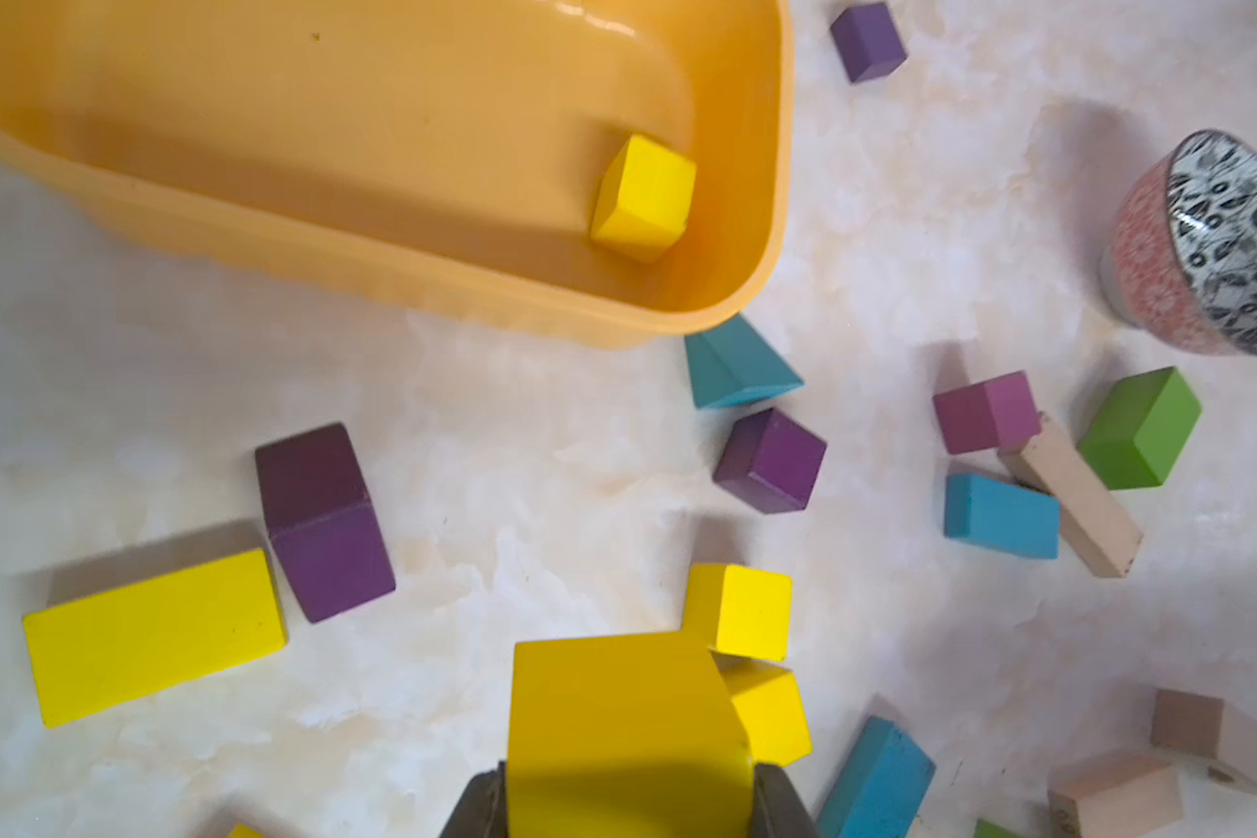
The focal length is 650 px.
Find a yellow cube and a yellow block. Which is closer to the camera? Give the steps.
Yellow cube: pixel (645, 193), depth ≈ 24.4 cm
Yellow block: pixel (118, 645), depth ≈ 18.3 cm
Comparison: 18.3 < 24.4
Closer: yellow block
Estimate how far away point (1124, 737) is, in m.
0.341
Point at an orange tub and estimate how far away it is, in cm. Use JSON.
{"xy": [336, 89], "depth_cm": 23.7}
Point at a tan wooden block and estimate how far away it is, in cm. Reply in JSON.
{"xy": [1103, 535], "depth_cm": 33.7}
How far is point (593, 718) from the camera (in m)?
0.087
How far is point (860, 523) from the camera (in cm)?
30.0
